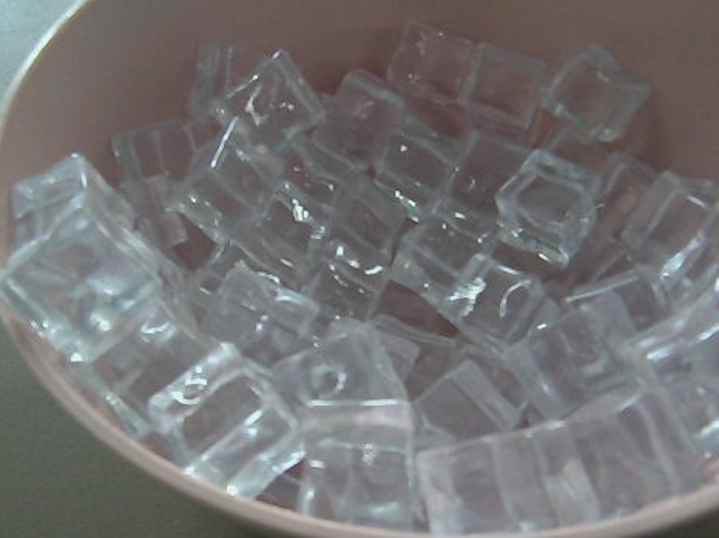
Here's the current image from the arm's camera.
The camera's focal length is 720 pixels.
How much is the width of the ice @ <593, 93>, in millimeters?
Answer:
Roughly 29 mm
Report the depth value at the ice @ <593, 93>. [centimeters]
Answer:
Roughly 21.4 cm
